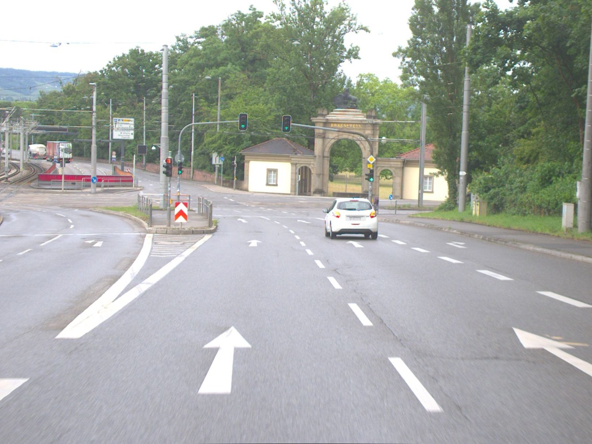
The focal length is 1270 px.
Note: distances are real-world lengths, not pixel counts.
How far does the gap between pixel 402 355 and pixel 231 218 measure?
37058mm

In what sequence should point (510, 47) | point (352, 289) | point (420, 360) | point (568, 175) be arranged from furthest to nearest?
point (510, 47)
point (568, 175)
point (352, 289)
point (420, 360)

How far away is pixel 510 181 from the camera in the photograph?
223ft

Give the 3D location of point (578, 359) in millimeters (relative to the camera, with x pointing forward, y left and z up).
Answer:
(11638, -2595, -1252)

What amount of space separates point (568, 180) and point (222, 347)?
42.7 m

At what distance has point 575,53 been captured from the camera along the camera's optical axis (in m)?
59.5

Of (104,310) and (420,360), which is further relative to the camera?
(104,310)

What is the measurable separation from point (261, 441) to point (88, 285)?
12963 mm

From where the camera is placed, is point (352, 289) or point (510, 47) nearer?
point (352, 289)

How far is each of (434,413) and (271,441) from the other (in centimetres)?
144

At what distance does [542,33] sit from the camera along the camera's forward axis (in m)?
54.4

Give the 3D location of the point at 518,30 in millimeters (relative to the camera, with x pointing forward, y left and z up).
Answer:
(58314, -10223, 8774)

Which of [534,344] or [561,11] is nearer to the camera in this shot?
[534,344]

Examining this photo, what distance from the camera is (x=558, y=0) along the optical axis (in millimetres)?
57213

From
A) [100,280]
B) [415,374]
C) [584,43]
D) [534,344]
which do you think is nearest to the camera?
[415,374]

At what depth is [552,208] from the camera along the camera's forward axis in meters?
52.7

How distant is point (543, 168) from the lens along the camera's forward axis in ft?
203

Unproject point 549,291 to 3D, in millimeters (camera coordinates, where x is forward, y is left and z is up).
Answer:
(19155, -3834, -1038)

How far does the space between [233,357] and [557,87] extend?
194 feet

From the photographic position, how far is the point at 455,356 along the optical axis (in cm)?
1171

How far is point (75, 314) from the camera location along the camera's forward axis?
51.6 ft

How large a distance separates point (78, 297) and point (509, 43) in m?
50.0

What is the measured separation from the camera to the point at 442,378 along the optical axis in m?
10.3
